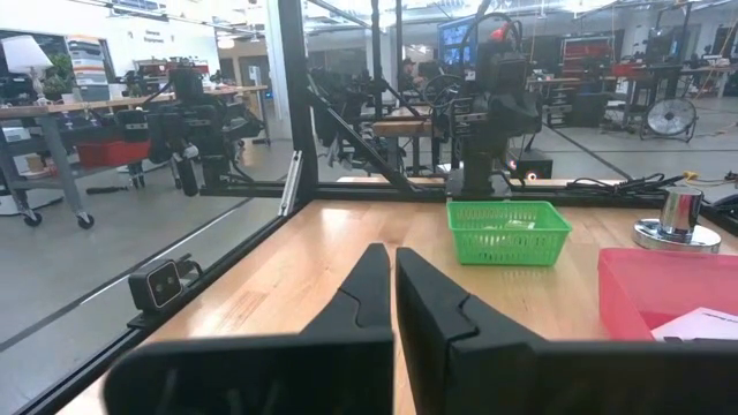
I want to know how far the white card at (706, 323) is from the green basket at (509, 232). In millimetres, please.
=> about 202 millimetres
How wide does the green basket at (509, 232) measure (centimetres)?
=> about 13.9 centimetres
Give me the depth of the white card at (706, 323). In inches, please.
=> about 13.3 inches
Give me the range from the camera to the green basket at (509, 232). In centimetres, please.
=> about 47.5 centimetres
